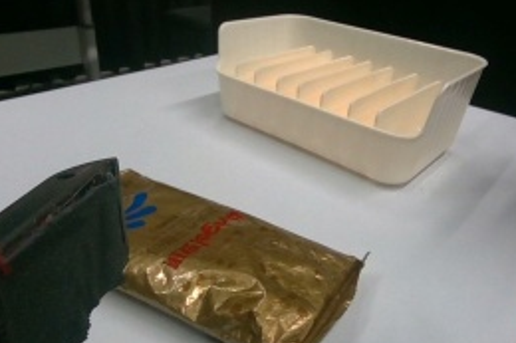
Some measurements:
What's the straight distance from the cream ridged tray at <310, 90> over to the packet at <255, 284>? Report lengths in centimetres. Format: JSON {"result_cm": 21.2}
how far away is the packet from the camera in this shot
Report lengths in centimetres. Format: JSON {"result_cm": 21.5}
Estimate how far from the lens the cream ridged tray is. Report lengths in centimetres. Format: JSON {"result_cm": 38.2}
